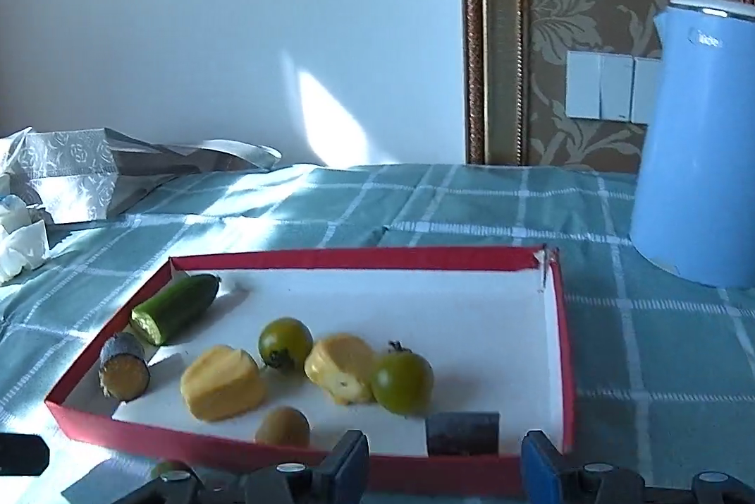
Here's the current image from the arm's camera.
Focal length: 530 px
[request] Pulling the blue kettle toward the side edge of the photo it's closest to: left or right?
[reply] right
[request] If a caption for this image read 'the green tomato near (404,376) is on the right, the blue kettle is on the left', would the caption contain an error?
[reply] yes
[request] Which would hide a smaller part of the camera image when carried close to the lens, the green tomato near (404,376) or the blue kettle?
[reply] the green tomato
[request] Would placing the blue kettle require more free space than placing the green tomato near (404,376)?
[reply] yes
